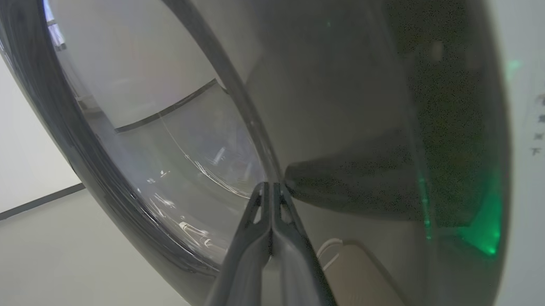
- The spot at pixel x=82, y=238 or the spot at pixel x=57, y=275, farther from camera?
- That's the spot at pixel x=82, y=238.
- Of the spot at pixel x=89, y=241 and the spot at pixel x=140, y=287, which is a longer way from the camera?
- The spot at pixel x=89, y=241 is farther.
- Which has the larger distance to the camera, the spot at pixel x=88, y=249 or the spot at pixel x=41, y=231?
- It would be the spot at pixel x=41, y=231.
